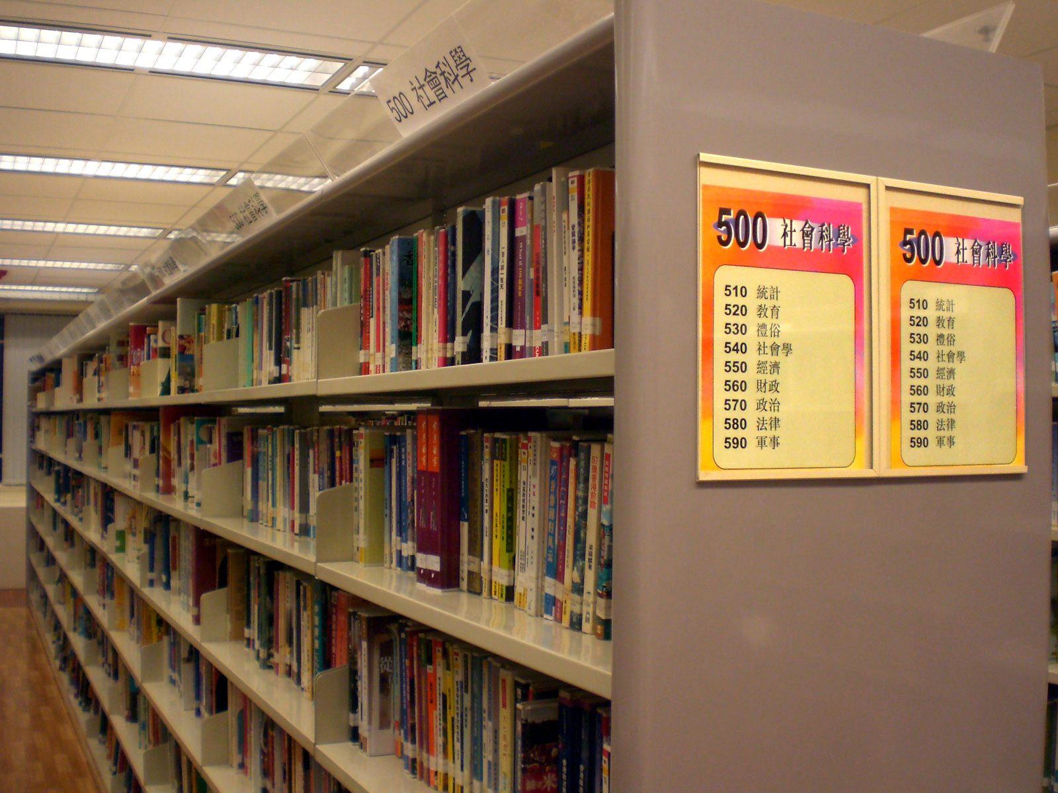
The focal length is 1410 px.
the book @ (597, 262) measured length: 0.21 m
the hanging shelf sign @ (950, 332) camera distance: 1.61 m
